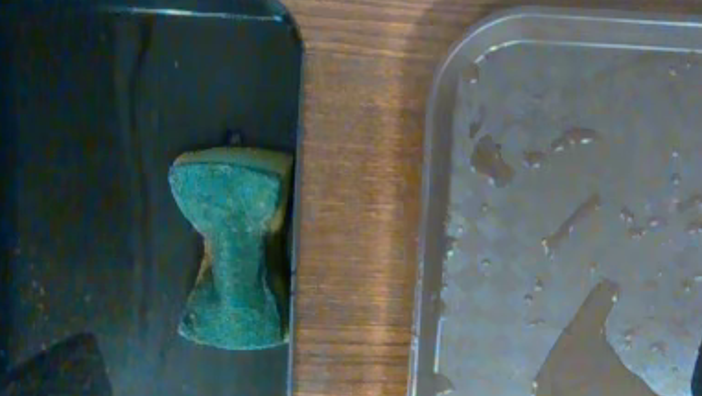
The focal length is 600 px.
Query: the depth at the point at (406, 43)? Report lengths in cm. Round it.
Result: The depth is 29 cm.
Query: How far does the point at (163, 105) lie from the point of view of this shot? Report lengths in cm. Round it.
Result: Around 31 cm.
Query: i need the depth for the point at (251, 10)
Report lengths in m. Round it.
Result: It's 0.29 m away.
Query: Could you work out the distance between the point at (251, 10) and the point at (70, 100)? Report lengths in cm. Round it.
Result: My estimate is 11 cm.
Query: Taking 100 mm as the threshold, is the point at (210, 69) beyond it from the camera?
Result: yes
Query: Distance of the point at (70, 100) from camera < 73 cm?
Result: yes
